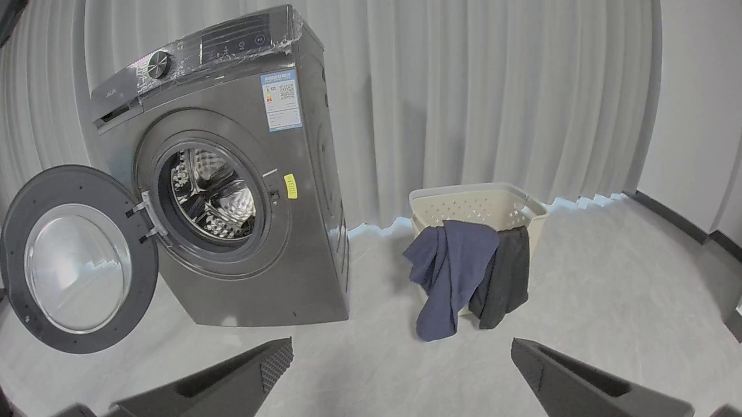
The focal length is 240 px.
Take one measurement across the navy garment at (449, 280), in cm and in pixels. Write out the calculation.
True size ≈ 19.3 cm
Endpoints: (407, 258), (473, 292)
Apparent size = √((473 − 407)² + (292 − 258)²) = 74 px
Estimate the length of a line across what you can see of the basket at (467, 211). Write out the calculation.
True size ≈ 40.5 cm
Endpoints: (409, 203), (544, 223)
Apparent size = √((544 − 409)² + (223 − 203)²) = 136 px
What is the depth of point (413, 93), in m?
0.920
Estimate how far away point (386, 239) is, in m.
1.147
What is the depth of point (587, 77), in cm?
92.1
